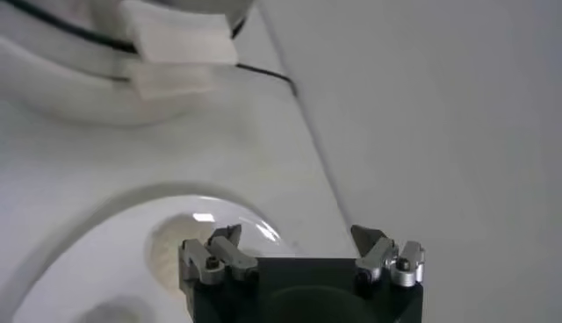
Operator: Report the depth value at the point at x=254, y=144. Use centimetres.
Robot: 44.3 cm.
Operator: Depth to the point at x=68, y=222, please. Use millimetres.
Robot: 289 mm.
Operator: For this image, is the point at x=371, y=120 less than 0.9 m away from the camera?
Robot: Yes.
